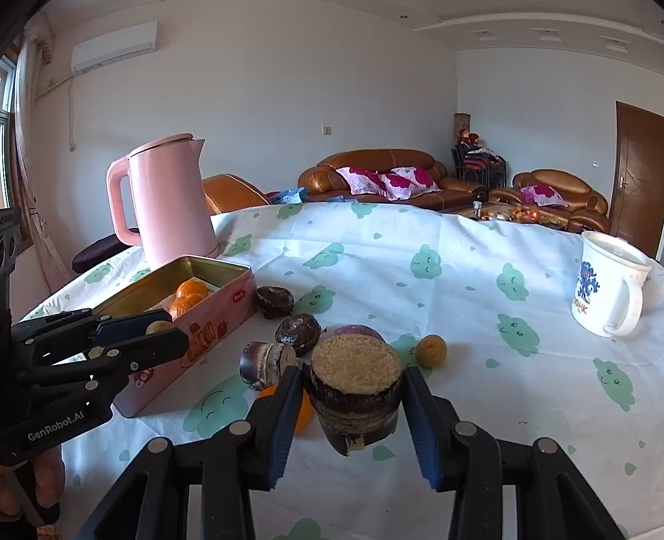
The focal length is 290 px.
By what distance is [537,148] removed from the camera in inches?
116.57

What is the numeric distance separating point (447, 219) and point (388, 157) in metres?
2.965

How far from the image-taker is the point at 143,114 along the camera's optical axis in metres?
1.775

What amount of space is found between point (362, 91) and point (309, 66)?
74.0 centimetres

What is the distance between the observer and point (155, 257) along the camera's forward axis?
1.389 ft

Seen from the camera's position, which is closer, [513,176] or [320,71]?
[320,71]

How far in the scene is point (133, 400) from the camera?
6.87 inches

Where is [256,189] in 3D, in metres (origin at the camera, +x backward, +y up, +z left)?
(-1.431, 0.427, 0.401)

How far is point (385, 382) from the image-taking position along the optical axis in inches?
3.83

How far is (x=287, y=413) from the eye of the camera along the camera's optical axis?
87mm

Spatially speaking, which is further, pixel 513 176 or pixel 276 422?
pixel 513 176

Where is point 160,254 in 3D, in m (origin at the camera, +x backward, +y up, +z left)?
(-0.419, 0.032, 0.290)

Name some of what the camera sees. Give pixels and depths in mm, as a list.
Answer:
- small yellow fruit [430,350]: 202 mm
- table [486,305]: 277 mm

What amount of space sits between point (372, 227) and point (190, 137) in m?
0.344

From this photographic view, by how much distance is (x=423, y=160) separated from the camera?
10.936ft

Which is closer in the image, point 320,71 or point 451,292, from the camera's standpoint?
point 451,292

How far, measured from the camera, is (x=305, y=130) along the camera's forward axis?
2693mm

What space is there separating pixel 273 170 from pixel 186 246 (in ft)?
7.974
